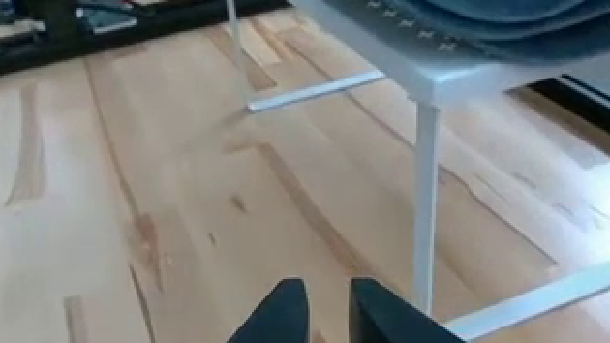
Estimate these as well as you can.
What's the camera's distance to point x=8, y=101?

The camera is 63.4 cm from point x=8, y=101.

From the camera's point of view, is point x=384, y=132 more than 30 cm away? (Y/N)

Y

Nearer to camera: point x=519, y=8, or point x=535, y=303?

The nearer one is point x=519, y=8.

